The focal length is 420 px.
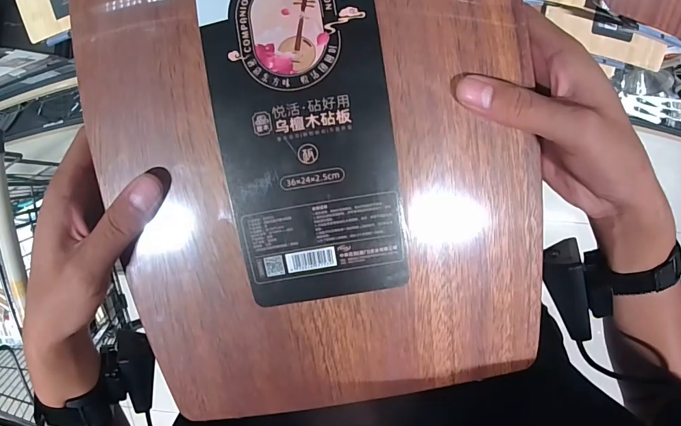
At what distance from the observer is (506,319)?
9.13 inches

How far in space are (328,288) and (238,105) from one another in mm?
107

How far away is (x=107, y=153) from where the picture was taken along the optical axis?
0.661 ft

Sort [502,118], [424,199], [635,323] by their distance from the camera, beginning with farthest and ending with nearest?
[635,323] > [424,199] > [502,118]

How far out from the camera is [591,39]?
667mm

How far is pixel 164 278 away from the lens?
8.64 inches

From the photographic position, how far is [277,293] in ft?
0.732

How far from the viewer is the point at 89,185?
0.202 meters

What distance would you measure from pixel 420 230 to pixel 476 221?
0.031 meters

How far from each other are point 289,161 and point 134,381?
0.218m

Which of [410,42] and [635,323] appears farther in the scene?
[635,323]

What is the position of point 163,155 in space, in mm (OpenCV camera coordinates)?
(-91, -33, 204)

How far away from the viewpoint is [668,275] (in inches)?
8.43

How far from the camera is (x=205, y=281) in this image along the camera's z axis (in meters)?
0.221

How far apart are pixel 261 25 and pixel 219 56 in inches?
1.00

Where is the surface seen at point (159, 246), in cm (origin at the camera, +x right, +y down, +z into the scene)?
(-9.9, 1.5, 21.5)

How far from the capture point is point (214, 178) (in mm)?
208

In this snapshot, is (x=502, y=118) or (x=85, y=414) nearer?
(x=502, y=118)

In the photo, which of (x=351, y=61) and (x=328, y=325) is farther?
(x=328, y=325)

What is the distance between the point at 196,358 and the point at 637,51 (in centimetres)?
92.8

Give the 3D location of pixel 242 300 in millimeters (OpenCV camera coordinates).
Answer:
(-54, 47, 224)

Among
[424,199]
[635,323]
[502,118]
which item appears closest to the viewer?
[502,118]

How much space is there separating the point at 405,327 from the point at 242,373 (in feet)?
0.334
